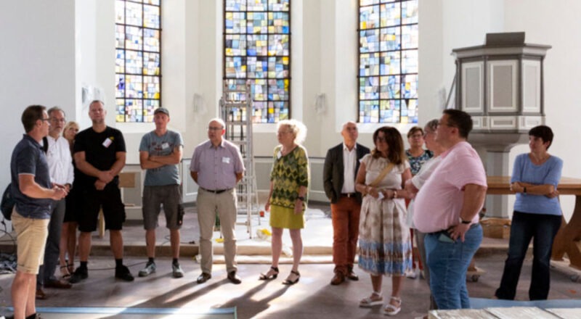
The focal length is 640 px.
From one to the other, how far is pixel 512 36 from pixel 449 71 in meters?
2.45

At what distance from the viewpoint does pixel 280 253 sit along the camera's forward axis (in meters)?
6.82

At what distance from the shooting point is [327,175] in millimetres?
6145

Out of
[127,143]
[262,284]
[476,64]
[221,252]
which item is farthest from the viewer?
[127,143]

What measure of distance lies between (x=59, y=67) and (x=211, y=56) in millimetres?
5003

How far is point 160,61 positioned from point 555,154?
25.7 ft

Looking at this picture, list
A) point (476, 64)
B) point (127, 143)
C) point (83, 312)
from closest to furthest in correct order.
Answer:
1. point (83, 312)
2. point (476, 64)
3. point (127, 143)

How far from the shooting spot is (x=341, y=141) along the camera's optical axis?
12.7 meters

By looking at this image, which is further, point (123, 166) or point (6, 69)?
point (6, 69)

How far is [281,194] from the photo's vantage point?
6.05 meters

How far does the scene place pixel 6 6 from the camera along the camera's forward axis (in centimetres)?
815

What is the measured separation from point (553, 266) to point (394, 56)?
7063 mm

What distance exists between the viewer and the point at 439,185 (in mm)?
3477

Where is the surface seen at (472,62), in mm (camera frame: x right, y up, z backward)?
(2580, 1375, -9109)

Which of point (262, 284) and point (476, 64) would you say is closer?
point (262, 284)

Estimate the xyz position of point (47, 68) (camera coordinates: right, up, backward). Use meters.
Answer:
(-3.21, 1.21, -8.50)

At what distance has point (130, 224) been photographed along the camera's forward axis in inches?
374

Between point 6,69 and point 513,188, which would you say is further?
point 6,69

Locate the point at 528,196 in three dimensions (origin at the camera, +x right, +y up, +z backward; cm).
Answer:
(185, -29, -500)

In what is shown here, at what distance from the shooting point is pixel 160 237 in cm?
819

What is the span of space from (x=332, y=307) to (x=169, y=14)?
9.44m

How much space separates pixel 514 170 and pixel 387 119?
8.00 metres

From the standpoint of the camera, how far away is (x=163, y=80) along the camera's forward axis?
1331 cm
